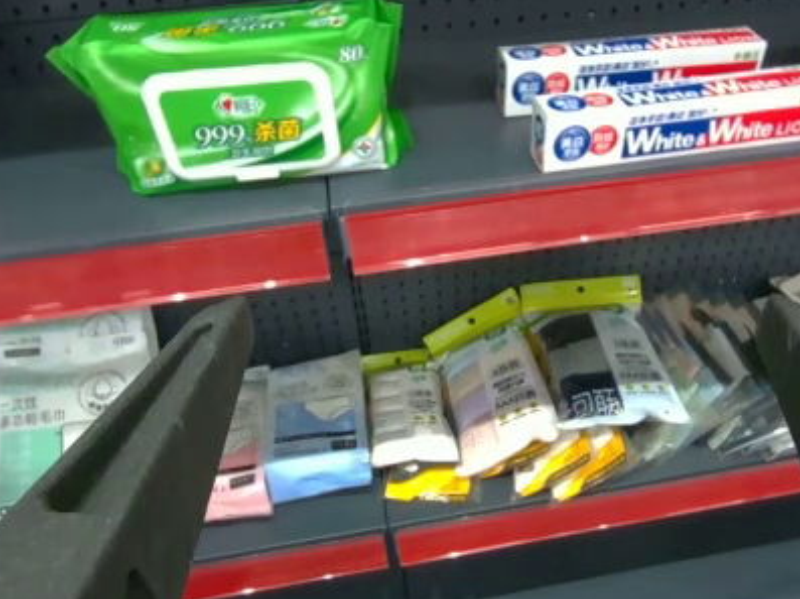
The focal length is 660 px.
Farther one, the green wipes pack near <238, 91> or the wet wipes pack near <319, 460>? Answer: wet wipes pack
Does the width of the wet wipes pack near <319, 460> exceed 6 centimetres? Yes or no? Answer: Yes.
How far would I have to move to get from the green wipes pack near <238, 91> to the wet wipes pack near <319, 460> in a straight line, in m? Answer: 0.434
